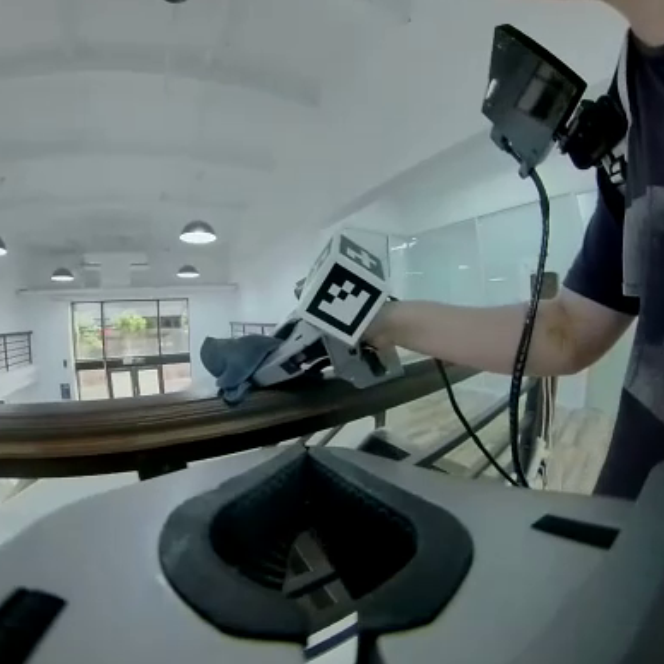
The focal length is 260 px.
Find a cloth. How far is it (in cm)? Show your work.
Position in the image: (243, 358)
Endpoints: (207, 337), (253, 370)
Apparent size = √((253 - 207)² + (370 - 337)²) = 57 px
Actual size ≈ 7.2 cm
Depth = focal length × actual size / apparent size = 260 × 7.2 / 57 = 32.8 cm
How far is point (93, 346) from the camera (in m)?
5.57
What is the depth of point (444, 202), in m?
3.21
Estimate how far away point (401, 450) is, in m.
1.82
